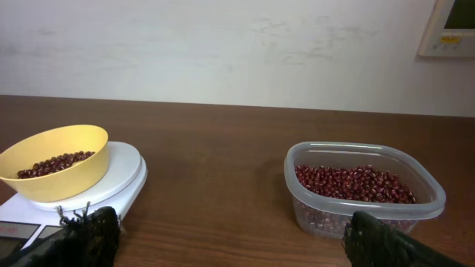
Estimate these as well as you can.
Compute the distance between the fingertips and the scale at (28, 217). (in centimetres) No need to be exact. Say it as you would aloud.
Answer:
thirty-one centimetres
side-to-side offset of the yellow bowl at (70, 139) from fingertips
(in centimetres) No need to be exact. Say it as you would aloud.
Answer:
twenty-four centimetres to the left
If the hand keeps moving straight where it points, how far until the fingertips are level with the yellow bowl (centimetres)? No need to be exact. Say it as you would aloud.
Answer:
twenty-four centimetres
